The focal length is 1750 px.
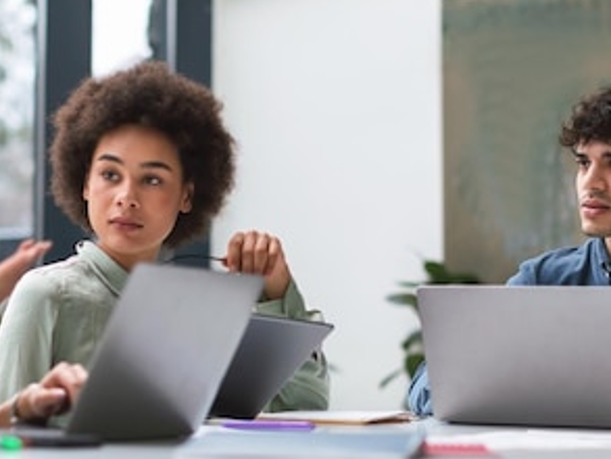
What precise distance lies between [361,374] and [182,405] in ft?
15.5

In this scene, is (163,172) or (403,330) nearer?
(163,172)

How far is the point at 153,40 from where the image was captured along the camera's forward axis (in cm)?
663

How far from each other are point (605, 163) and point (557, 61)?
10.5ft

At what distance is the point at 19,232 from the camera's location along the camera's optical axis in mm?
5905

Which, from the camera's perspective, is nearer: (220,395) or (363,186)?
(220,395)

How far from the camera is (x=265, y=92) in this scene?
680 cm

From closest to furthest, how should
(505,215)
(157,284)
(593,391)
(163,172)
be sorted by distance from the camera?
1. (157,284)
2. (593,391)
3. (163,172)
4. (505,215)

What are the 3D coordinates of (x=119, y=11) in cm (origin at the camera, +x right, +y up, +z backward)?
(-68, 79, -639)

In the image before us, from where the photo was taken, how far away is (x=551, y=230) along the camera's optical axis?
6.30m

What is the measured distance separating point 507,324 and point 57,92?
379cm

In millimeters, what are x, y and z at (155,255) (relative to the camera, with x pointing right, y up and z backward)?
(-246, -43, -2862)

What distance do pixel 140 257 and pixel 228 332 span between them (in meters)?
0.89

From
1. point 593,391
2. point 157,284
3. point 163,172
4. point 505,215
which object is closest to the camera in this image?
point 157,284

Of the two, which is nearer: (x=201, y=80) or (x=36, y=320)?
(x=36, y=320)

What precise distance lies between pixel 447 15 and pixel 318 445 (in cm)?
496

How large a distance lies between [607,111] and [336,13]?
3.58 metres

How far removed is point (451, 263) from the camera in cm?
641

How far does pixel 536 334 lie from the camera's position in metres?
2.34

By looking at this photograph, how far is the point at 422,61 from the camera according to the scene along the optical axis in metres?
6.58

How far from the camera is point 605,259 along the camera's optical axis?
3.18m

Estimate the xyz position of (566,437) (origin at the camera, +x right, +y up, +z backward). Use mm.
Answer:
(317, -253, -2119)

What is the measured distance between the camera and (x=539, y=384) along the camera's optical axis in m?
2.36
